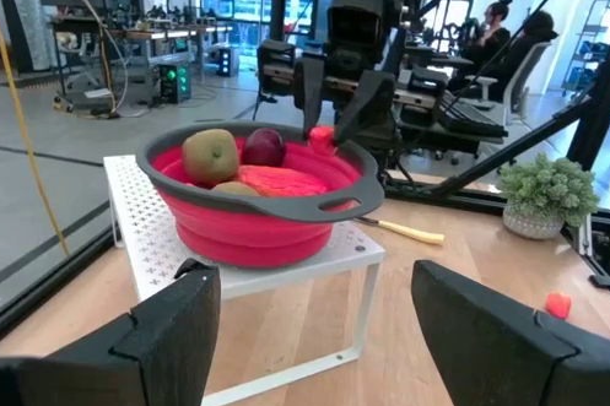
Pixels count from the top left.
1. sideways offset the dark red ball vs gripper
Answer in m.
Left by 0.022 m.
2. In the direction the gripper is pointing, how far off is the dark red ball, in m?
~0.287 m.
